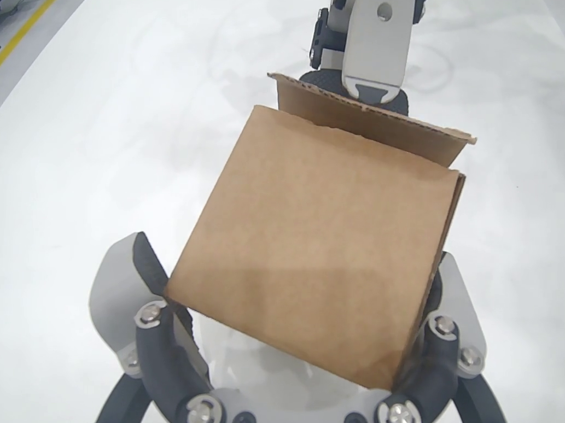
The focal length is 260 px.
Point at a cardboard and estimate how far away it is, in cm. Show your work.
Position in the image: (313, 249)
Edge pixels: (221, 174), (435, 269)
Size in the image = √((435 − 221)² + (269 − 174)²) = 234 px
Actual size ≈ 8.9 cm
Depth = focal length × actual size ÷ size in the image = 260 × 8.9 ÷ 234 = 9.9 cm
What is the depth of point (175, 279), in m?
0.090
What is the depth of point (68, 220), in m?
0.183
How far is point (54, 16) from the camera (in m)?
1.365
